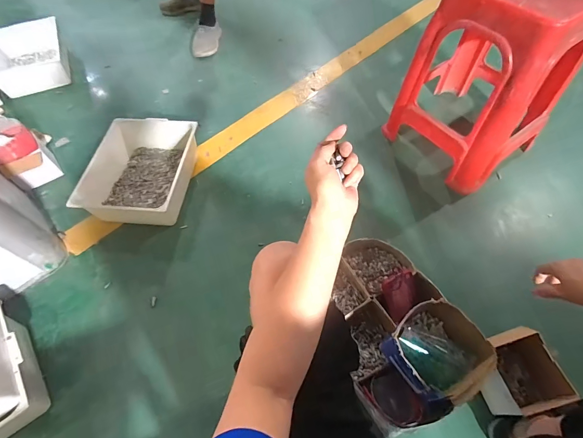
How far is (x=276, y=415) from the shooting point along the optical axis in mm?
301

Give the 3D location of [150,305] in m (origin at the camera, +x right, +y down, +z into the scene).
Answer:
(-0.366, 0.227, 0.838)

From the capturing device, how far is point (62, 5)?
165.1cm

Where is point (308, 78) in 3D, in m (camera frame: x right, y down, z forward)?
(0.072, -0.578, 1.321)

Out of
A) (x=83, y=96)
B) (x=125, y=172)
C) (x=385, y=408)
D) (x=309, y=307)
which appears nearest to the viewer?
(x=309, y=307)

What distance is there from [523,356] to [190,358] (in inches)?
30.61

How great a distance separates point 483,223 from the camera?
95.6 centimetres

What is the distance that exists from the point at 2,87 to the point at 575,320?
211.0 cm

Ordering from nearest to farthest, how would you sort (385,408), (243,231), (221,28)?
(385,408), (243,231), (221,28)

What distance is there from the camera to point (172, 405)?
2.385 feet

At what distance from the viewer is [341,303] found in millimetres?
747

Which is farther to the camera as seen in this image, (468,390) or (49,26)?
(49,26)

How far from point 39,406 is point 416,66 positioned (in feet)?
4.15

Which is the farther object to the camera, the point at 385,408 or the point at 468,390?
the point at 385,408

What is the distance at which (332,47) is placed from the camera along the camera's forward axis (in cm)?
150.7

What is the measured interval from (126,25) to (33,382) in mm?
1647

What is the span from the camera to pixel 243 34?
4.967 ft

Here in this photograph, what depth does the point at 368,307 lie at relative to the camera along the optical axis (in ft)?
2.48

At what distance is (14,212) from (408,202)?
1.05m

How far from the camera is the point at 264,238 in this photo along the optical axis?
0.96m

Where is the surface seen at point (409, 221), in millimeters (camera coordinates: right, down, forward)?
(357, 8, 944)

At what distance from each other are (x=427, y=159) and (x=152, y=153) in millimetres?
961
